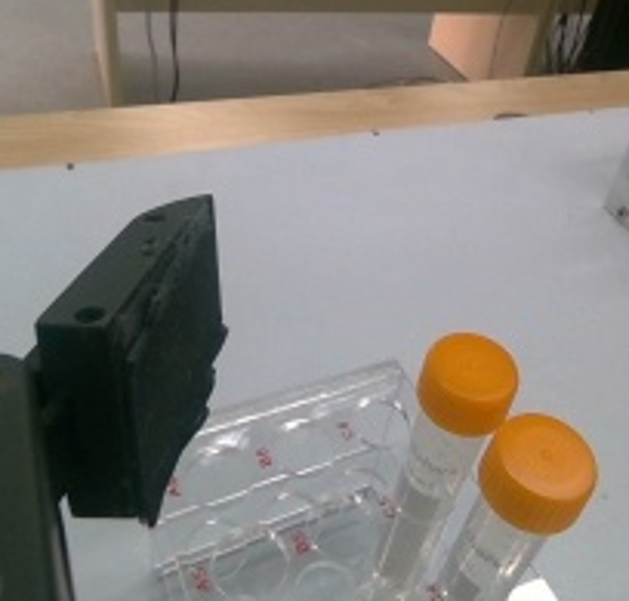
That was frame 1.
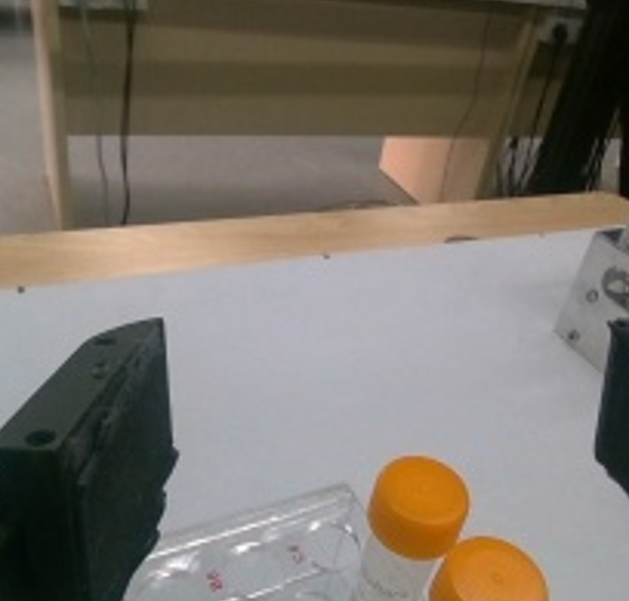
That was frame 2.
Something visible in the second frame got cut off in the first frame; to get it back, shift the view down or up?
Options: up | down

up

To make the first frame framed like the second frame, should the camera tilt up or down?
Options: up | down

up

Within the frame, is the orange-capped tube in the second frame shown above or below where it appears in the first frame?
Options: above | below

below

